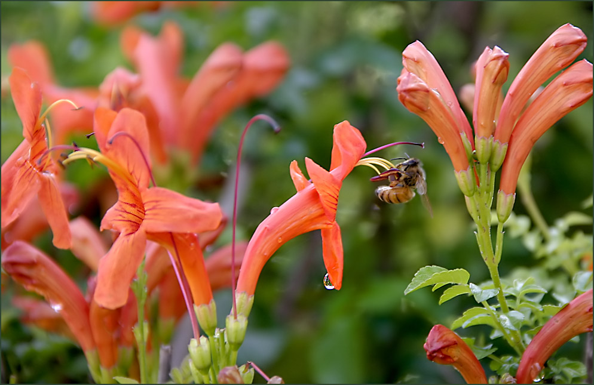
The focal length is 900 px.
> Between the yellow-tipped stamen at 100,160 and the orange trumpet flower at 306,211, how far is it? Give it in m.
0.046 m
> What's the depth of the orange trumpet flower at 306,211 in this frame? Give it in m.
0.196 m
